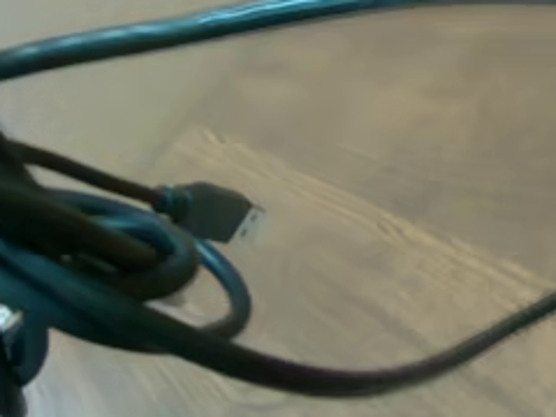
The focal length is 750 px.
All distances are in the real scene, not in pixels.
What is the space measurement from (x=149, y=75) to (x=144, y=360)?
0.440 metres

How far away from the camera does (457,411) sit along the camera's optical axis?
0.431 meters

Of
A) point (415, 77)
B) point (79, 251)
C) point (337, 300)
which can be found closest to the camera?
point (79, 251)

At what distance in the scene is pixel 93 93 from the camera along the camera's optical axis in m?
0.988

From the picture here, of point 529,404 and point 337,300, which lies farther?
point 337,300

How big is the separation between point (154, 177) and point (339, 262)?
42.7 cm

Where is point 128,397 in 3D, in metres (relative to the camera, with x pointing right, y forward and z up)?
(-0.129, 0.672, -0.167)

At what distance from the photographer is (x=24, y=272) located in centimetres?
10.7

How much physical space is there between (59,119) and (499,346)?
697mm

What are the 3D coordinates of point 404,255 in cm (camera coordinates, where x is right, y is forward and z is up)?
(9.6, 56.0, -3.6)

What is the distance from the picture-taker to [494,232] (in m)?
0.514

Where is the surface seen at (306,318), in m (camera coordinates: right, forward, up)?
(0.024, 0.585, -0.086)

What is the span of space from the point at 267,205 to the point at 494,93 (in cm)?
24.5

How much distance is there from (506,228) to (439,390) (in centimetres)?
12.9

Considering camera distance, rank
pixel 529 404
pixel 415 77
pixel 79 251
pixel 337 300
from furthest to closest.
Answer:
pixel 415 77
pixel 337 300
pixel 529 404
pixel 79 251

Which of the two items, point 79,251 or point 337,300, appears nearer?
point 79,251

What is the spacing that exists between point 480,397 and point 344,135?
0.367 meters

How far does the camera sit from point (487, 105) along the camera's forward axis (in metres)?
0.623

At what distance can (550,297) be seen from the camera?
0.443 metres

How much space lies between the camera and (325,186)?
0.700m

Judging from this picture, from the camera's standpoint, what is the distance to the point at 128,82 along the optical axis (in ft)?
3.279

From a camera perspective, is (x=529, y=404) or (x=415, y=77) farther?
(x=415, y=77)

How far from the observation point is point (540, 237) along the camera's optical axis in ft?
1.582
